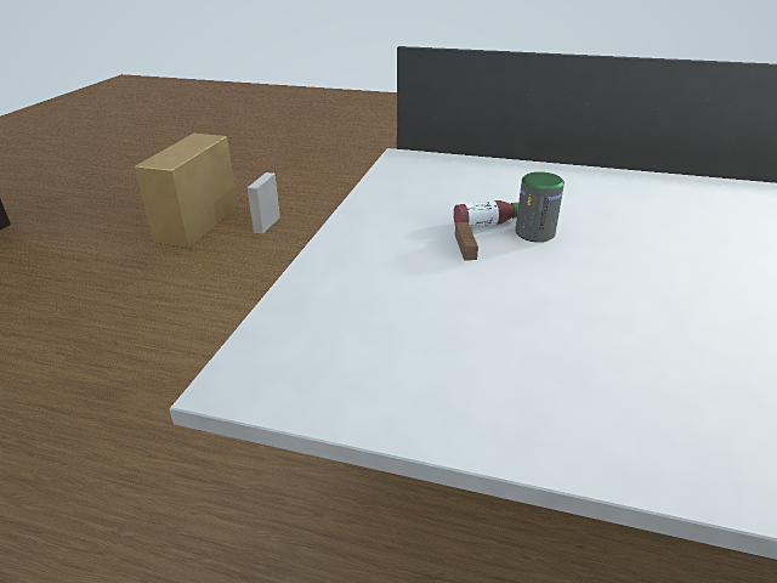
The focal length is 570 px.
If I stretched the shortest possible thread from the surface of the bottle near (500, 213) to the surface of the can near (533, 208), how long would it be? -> 1 cm
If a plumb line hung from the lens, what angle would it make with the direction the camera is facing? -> 57°
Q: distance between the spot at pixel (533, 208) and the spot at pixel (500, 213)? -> 8 cm
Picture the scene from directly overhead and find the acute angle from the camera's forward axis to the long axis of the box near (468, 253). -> 4°
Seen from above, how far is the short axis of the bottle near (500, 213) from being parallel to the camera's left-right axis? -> 76°
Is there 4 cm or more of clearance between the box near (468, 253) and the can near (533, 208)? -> yes
